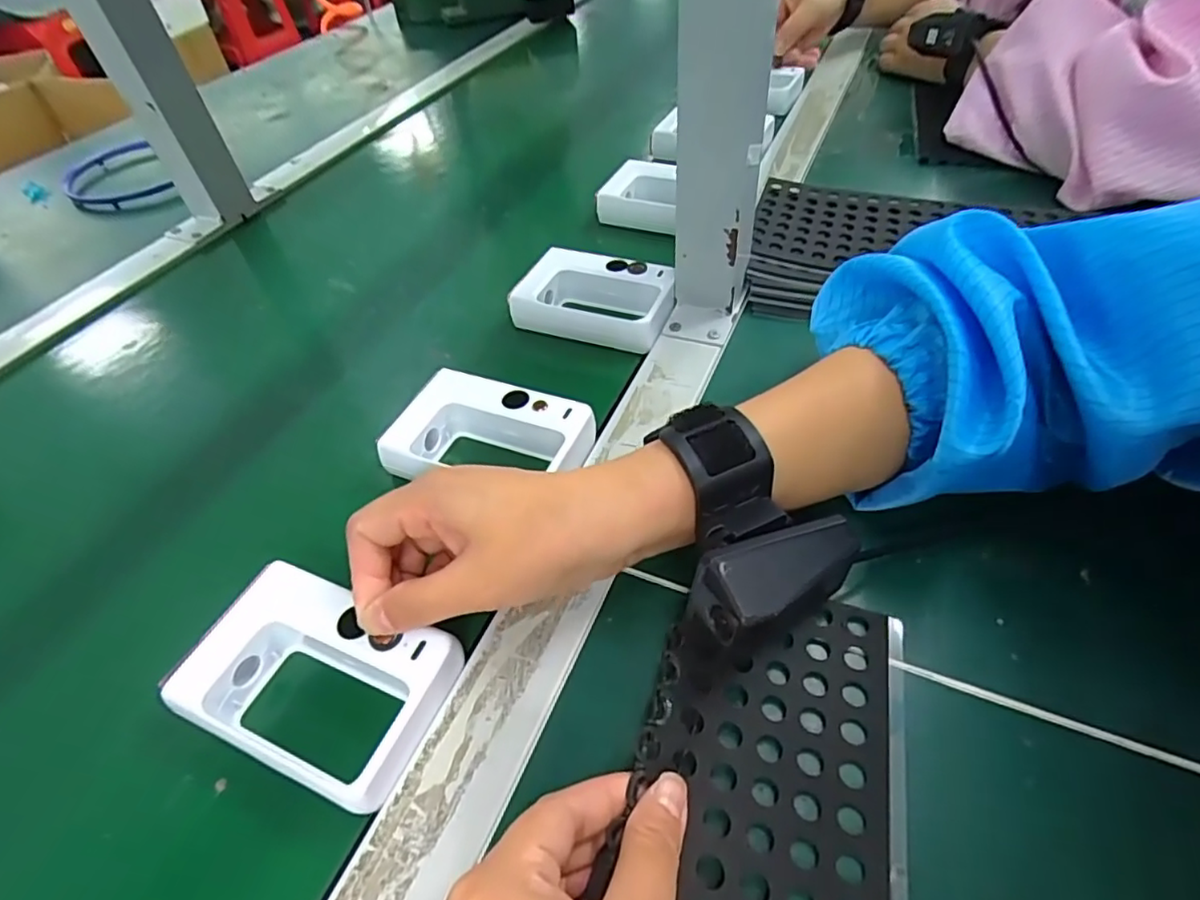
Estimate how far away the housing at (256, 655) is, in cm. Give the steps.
Endpoints: (219, 618), (424, 736)
Real size ~ 9.2 cm
Size in the image = sqrt((424 - 219)**2 + (736 - 618)**2) = 237 px
Focal length ~ 610 px
Distance = focal length * real size / size in the image = 610 * 9.2 / 237 = 23.7 cm
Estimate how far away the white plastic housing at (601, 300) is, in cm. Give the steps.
Endpoints: (516, 285), (669, 312)
Real size ~ 10.2 cm
Size in the image = sqrt((669 - 516)**2 + (312 - 285)**2) = 155 px
Distance = focal length * real size / size in the image = 610 * 10.2 / 155 = 40.1 cm
